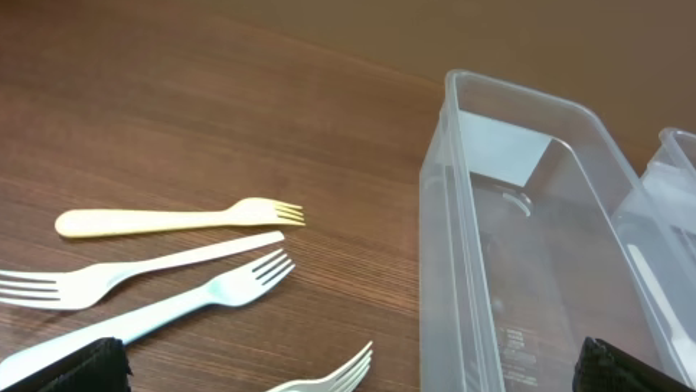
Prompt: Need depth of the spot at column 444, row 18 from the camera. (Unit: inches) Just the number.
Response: 22.0

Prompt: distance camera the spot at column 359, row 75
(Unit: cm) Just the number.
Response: 57.1

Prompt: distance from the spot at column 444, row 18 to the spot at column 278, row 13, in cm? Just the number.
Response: 20.8

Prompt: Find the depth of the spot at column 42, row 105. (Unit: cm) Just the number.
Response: 38.4

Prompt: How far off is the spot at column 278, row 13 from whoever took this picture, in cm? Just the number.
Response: 59.5

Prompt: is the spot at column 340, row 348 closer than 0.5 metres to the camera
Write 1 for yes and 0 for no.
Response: 1

